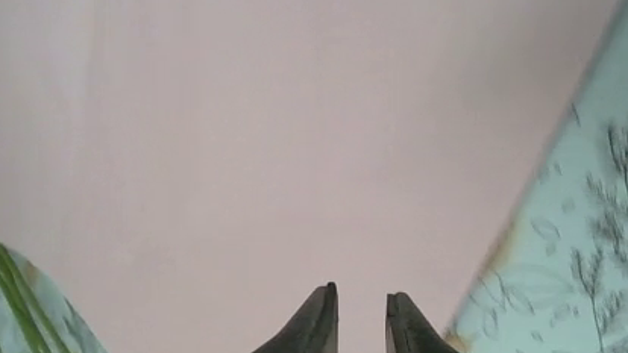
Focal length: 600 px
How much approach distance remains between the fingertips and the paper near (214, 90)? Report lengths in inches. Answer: 6 in
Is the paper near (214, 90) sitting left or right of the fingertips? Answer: left
